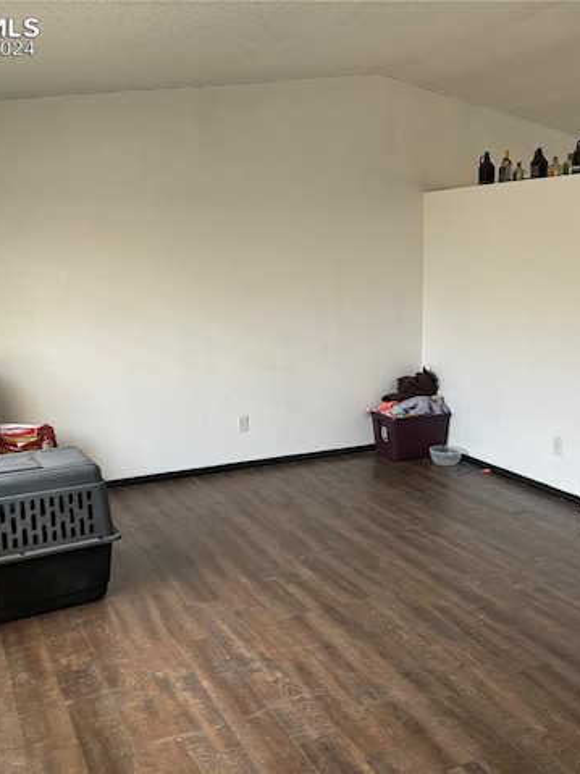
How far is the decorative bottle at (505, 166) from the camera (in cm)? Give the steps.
Edges: (505, 149), (505, 182)
True span ≈ 22.5 cm
Span in pixels = 182 − 149 = 33 px
Focal length ≈ 740 px
Distance = focal length × true span ÷ span in pixels = 740 × 22.5 ÷ 33 = 504.5 cm
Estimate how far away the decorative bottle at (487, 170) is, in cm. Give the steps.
Edges: (486, 151), (486, 184)
True span ≈ 23.6 cm
Span in pixels = 184 − 151 = 33 px
Distance = focal length × true span ÷ span in pixels = 740 × 23.6 ÷ 33 = 529.2 cm
